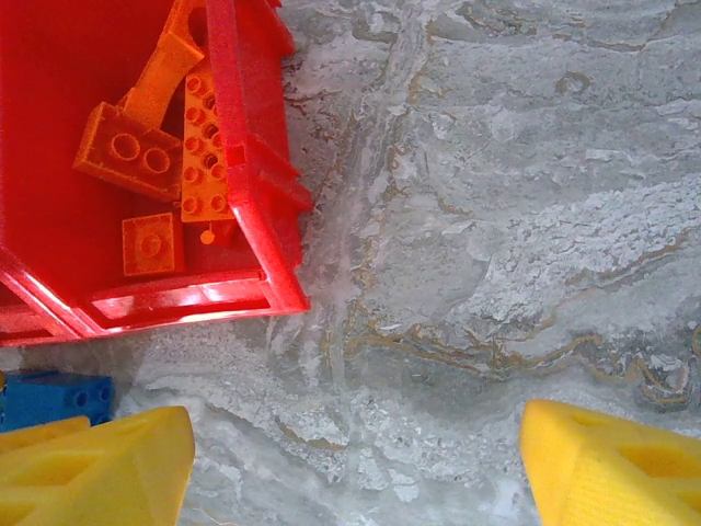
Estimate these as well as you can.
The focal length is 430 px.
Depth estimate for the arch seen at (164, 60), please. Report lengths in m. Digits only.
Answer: 0.218
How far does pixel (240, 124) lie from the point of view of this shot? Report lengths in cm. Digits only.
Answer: 15.3
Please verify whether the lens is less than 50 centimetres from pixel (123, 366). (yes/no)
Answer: Yes.
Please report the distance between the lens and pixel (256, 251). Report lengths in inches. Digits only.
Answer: 6.6
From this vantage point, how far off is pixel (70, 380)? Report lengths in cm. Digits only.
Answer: 23.5
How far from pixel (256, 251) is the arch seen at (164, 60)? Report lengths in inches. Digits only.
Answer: 5.0
